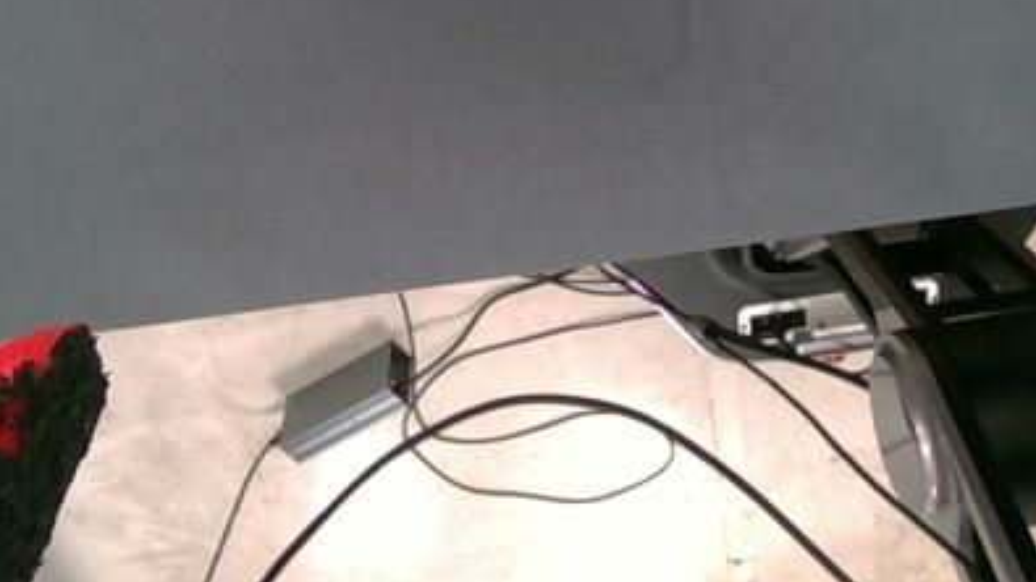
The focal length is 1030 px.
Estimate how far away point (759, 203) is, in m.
0.313
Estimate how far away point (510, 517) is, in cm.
178.7
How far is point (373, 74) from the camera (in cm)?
28.4
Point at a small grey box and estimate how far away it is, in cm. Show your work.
Pixel: (365, 389)
Opposite edges: (281, 435), (410, 365)
Span in the image = sqrt((410 - 281)**2 + (435 - 365)**2) = 147 px
Real span ~ 22.1 cm
Depth = focal length * real span / span in the image = 1030 * 22.1 / 147 = 154.9 cm
